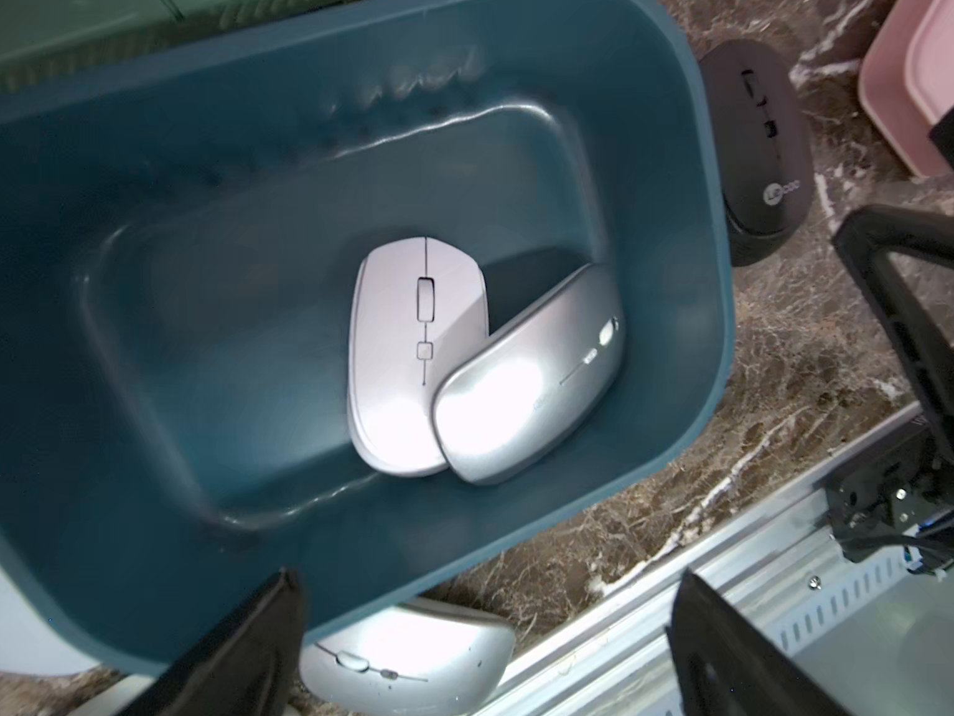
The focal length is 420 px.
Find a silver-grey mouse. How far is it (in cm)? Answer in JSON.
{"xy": [516, 398], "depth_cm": 16.7}
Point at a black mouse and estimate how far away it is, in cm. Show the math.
Position in the image: (760, 129)
Endpoints: (745, 39), (778, 248)
Apparent size = √((778 − 745)² + (248 − 39)²) = 212 px
Actual size ≈ 9.9 cm
Distance = focal length × actual size / apparent size = 420 × 9.9 / 212 = 19.6 cm
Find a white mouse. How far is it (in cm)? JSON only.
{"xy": [420, 305], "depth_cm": 17.0}
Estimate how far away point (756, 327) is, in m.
0.245
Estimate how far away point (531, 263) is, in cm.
20.3
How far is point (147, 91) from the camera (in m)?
0.107
